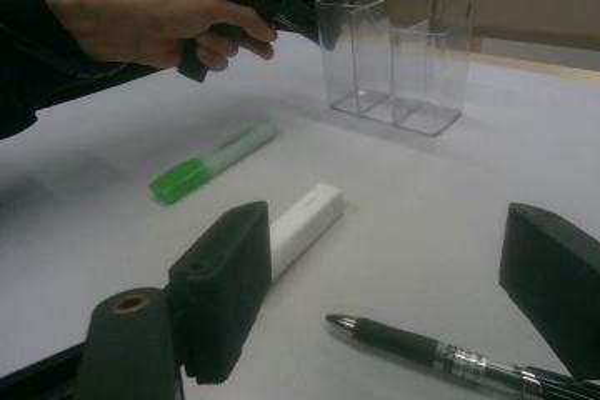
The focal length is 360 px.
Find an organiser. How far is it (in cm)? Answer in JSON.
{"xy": [395, 44], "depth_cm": 28.7}
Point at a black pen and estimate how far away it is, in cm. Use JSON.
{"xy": [530, 382], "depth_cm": 14.6}
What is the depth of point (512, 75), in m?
0.411
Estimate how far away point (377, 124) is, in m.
0.346
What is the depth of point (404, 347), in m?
0.162
